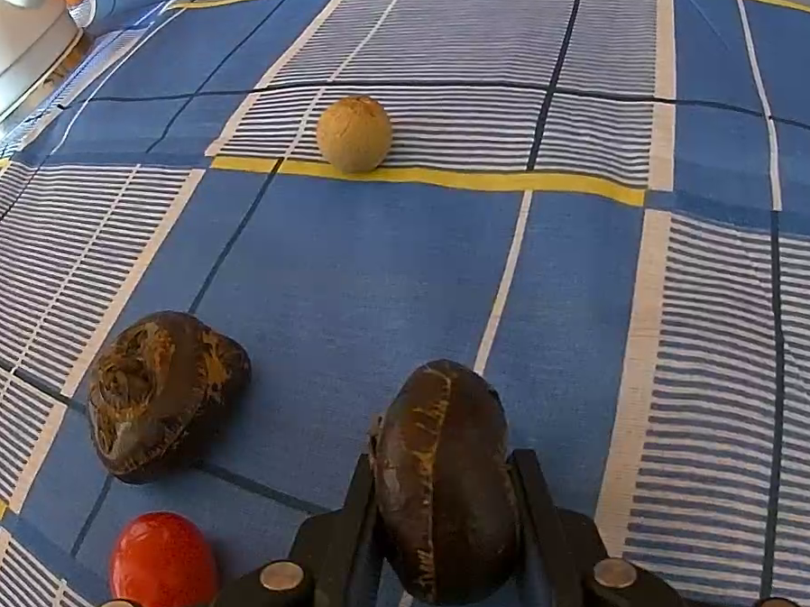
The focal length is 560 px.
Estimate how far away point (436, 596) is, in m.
0.089
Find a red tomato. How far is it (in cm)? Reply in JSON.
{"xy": [163, 565], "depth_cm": 10.1}
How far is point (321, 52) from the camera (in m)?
0.232
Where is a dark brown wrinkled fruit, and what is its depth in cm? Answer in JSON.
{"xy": [438, 447], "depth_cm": 9.1}
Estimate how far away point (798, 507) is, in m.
0.100
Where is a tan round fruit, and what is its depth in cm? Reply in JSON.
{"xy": [354, 130], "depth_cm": 16.9}
